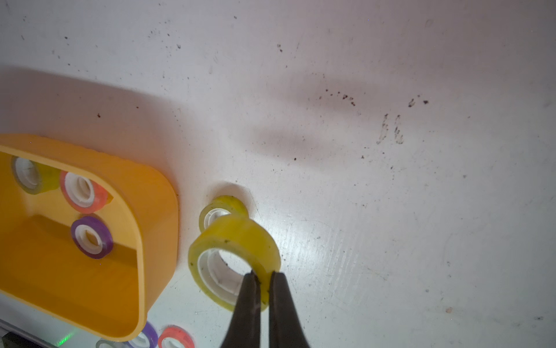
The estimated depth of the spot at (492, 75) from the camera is 132 millimeters.
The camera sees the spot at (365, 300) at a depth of 194 millimeters.
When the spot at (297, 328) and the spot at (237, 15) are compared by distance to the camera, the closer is the spot at (297, 328).
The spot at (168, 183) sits 201 millimeters from the camera.
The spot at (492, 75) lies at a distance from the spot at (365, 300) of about 198 millimeters.
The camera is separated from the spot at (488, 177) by 147 millimeters.
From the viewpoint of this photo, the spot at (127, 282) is 228 millimeters away.
